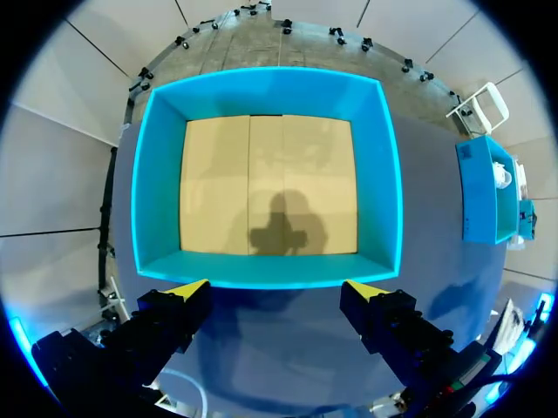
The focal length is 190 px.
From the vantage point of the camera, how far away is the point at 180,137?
32.3 cm

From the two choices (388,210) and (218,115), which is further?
(218,115)

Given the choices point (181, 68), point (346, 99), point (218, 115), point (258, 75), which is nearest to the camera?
point (258, 75)

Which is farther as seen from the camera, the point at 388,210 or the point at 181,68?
the point at 181,68

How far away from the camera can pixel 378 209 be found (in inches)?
10.19

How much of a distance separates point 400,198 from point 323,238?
0.550ft

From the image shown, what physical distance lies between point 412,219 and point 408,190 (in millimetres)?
69

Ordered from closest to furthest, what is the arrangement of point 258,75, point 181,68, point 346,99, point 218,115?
point 258,75 < point 346,99 < point 218,115 < point 181,68

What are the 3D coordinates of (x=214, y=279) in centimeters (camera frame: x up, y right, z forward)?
(-8.1, -7.8, 20.8)

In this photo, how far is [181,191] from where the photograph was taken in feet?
1.111

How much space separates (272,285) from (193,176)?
0.865 feet

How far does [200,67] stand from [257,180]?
4.735 feet

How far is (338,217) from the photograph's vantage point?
339mm

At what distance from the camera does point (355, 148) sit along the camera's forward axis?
1.086 ft

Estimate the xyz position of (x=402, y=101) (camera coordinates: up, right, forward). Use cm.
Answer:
(92.2, 102.6, 104.8)

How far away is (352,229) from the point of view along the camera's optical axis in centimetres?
33.9

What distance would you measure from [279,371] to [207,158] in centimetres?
53.4

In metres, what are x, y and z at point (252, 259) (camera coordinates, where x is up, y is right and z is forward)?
(-0.080, -0.044, 0.314)

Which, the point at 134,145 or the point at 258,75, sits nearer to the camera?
the point at 258,75

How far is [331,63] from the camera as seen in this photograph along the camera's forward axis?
105.0cm

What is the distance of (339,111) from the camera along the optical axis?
0.305 metres

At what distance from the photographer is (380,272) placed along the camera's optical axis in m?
0.214

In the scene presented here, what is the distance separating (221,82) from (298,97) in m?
0.134
